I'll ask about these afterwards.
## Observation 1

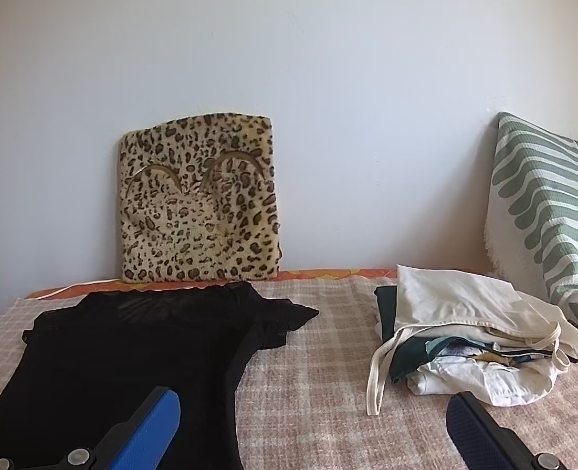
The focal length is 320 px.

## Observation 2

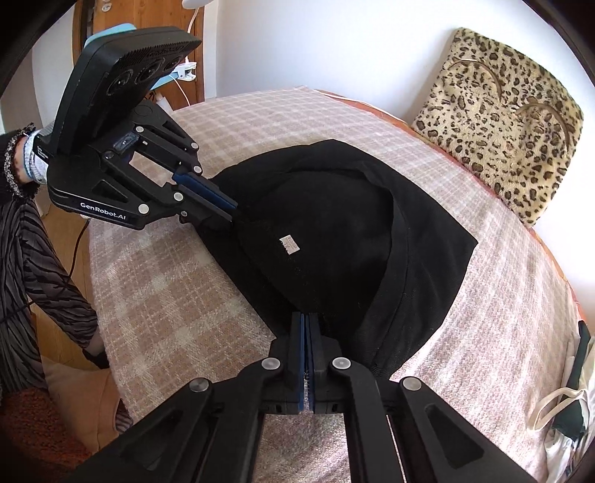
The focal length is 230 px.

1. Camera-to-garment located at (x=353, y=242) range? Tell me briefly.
Approximately 0.170 metres.
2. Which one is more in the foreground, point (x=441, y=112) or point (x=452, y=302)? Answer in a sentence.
It's point (x=452, y=302).
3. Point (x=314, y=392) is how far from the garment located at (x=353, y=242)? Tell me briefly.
0.120 metres or so.
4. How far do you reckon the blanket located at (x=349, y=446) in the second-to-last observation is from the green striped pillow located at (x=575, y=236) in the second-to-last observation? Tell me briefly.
Just about 0.654 metres.
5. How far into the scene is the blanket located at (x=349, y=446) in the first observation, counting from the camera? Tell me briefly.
Close to 0.243 metres.
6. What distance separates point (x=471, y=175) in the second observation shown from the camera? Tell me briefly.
0.339 metres from the camera.
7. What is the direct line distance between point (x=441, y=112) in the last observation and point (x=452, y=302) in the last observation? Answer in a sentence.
It comes to 0.458 metres.
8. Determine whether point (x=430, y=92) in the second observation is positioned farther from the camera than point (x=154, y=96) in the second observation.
No.
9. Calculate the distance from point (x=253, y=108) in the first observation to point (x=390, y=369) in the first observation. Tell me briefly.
About 0.601 metres, straight-line.
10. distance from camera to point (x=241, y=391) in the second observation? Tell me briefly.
0.064 metres or so.
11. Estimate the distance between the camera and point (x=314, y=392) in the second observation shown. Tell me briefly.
About 0.073 metres from the camera.
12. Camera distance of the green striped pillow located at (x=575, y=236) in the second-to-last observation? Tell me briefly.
About 0.498 metres.
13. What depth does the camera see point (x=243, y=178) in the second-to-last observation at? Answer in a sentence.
It's 0.653 metres away.
